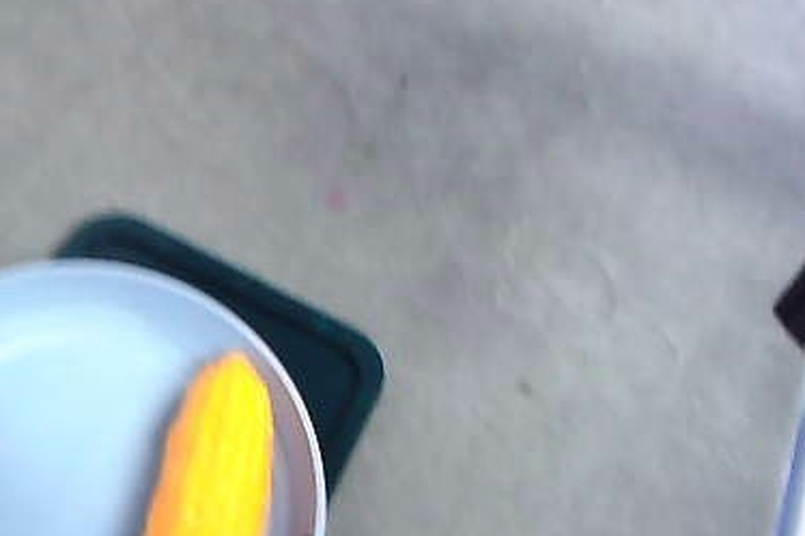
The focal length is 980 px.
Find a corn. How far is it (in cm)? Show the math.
Pixel: (209, 509)
Opposite edges: (152, 506), (263, 530)
Apparent size = √((263 − 152)² + (530 − 506)²) = 114 px
True size ≈ 4.6 cm
Depth = focal length × true size / apparent size = 980 × 4.6 / 114 = 39.5 cm
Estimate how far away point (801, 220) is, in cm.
54.5
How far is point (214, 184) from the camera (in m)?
0.503
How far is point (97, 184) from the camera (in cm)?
49.4
